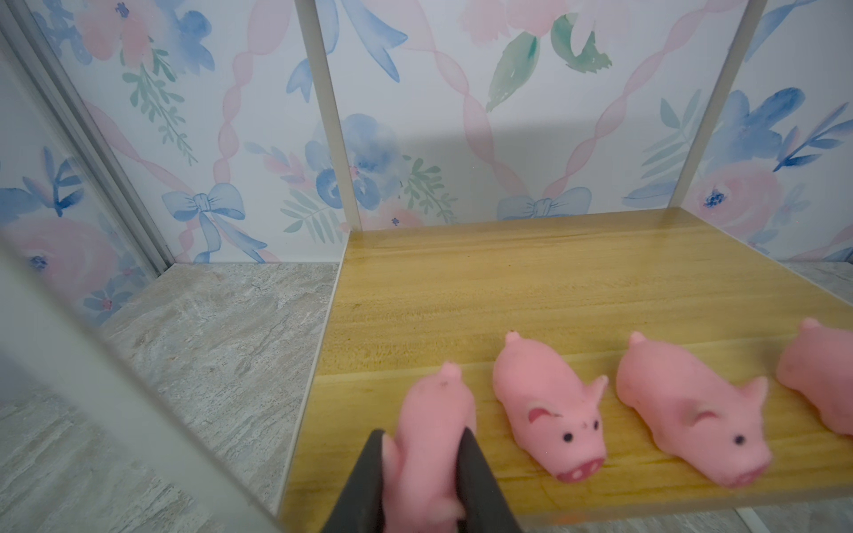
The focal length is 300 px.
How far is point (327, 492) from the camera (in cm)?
10.7
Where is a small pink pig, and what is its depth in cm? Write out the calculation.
Location: (549, 402)
Opposite edges: (527, 451), (570, 368)
Apparent size = √((570 - 527)² + (451 - 368)²) = 93 px
Real size ≈ 3.2 cm
Depth = focal length × real size / apparent size = 300 × 3.2 / 93 = 10.3 cm
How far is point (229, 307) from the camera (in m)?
0.443
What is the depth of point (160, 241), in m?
0.551
